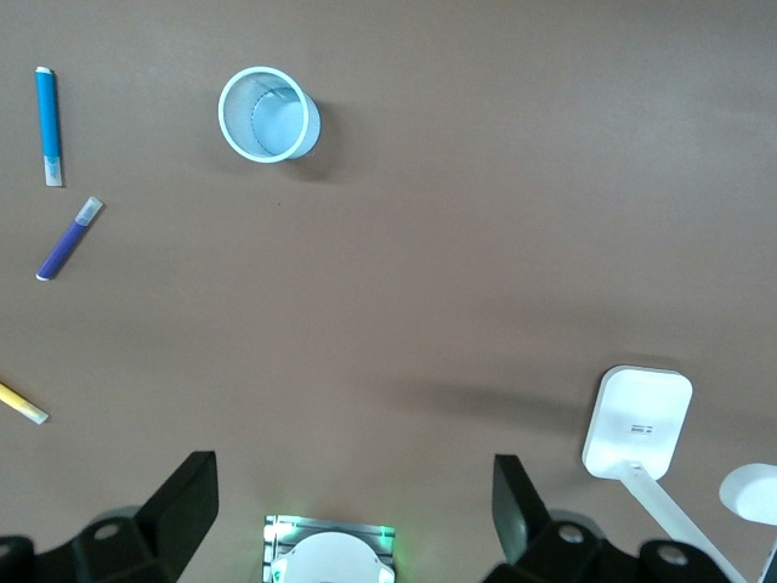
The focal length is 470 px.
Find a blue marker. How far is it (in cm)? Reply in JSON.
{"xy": [49, 125], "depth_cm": 55.0}
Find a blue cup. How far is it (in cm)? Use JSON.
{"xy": [267, 114], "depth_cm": 55.1}
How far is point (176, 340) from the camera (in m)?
0.631
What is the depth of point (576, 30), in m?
0.529
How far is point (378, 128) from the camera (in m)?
0.559
